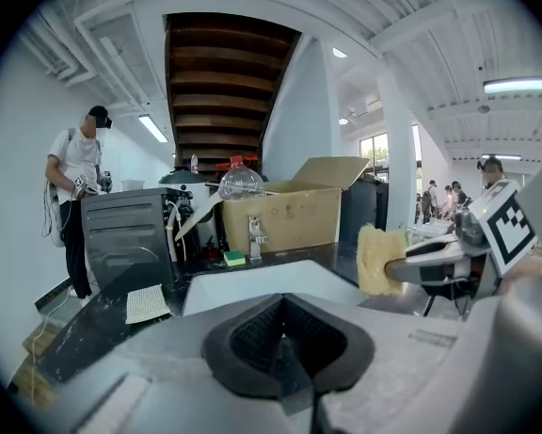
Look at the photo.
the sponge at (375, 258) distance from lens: 0.146 meters.
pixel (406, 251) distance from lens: 0.135 meters.
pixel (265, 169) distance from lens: 2.260 meters.
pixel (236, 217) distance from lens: 0.539 meters.
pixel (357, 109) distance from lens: 3.019 meters.
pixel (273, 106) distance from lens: 1.571 meters.
